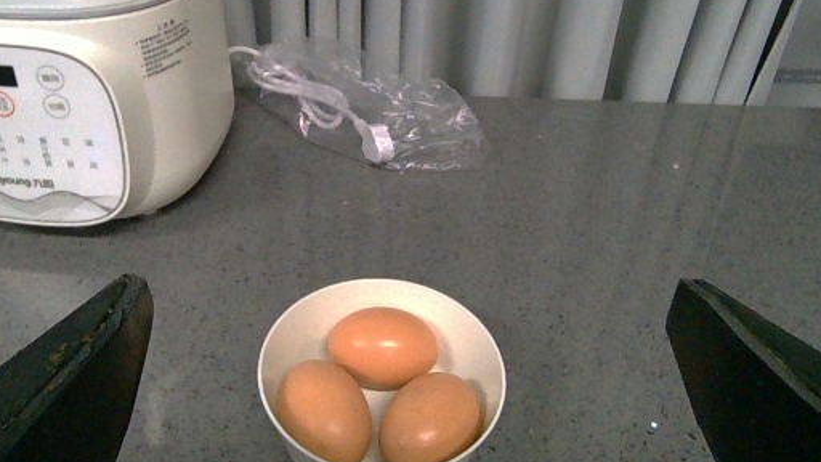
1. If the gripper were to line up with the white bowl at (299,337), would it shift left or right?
Left
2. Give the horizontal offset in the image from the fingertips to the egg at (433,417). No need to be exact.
30 mm right
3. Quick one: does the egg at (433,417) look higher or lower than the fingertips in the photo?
Lower
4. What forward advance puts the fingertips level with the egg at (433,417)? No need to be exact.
110 mm
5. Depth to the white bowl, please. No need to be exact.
336 mm
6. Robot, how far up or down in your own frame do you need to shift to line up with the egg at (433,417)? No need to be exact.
174 mm down
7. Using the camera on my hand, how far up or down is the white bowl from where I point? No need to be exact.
183 mm down
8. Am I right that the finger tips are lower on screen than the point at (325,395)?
No
